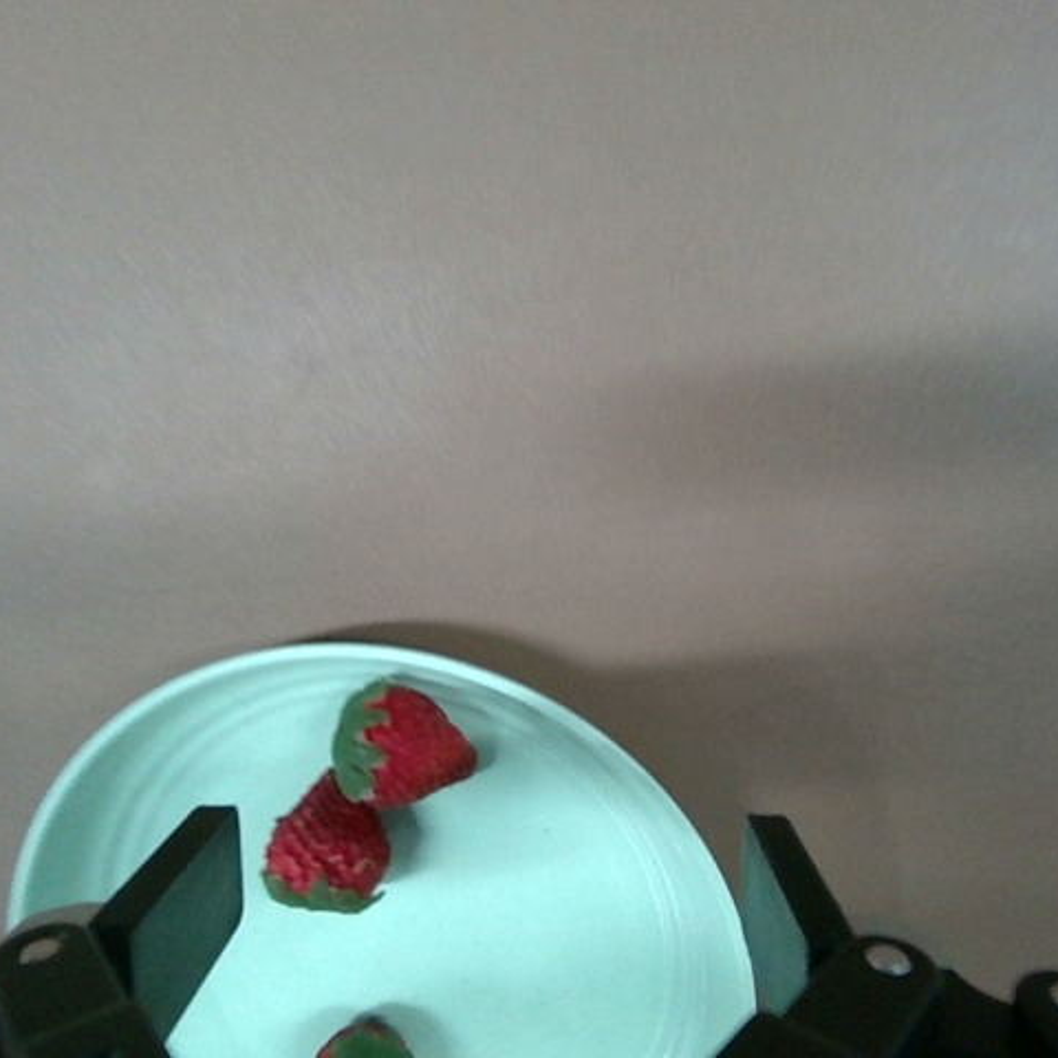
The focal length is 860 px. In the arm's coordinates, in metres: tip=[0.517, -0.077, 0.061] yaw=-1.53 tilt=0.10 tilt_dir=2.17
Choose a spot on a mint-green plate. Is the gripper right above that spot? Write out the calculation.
Mint-green plate: pixel (552, 920)
Going straight down, the gripper lands at: (527, 744)
Offset right in the image ≈ 0.006 m
Offset up in the image ≈ -0.052 m
Image right, in the arm's axes = (cos(yaw), sin(yaw)) = (cos(-1.53), sin(-1.53)) = (0.041, -0.999)
Image up, in the arm's axes = (-sin(yaw), cos(yaw)) = (0.999, 0.041)
Move = offset right × image right + offset up × image up = 0.006 × (0.041, -0.999) + (-0.052) × (0.999, 0.041) = (-0.052, -0.008) m
New position = tip + move = (0.517, -0.077) + (-0.052, -0.008) = (0.465, -0.085) m
Distance to move = √((-0.052)² + (-0.008)²) = 0.053 m
Lined up (within 0.02 m)? 0.053 ≥ 0.02, so no
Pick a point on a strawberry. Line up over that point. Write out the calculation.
Strawberry: pixel (400, 750)
Going straight down, the gripper lands at: (527, 744)
Offset right in the image ≈ -0.029 m
Offset up in the image ≈ 0.005 m
Image right, in the arm's axes = (cos(yaw), sin(yaw)) = (cos(-1.53), sin(-1.53)) = (0.041, -0.999)
Image up, in the arm's axes = (-sin(yaw), cos(yaw)) = (0.999, 0.041)
Move = offset right × image right + offset up × image up = -0.029 × (0.041, -0.999) + 0.005 × (0.999, 0.041) = (0.004, 0.029) m
New position = tip + move = (0.517, -0.077) + (0.004, 0.029) = (0.521, -0.048) m
Distance to move = √(0.004² + 0.029²) = 0.029 m
Lined up to begin with (within 0.02 m)? 0.029 ≥ 0.02, so no
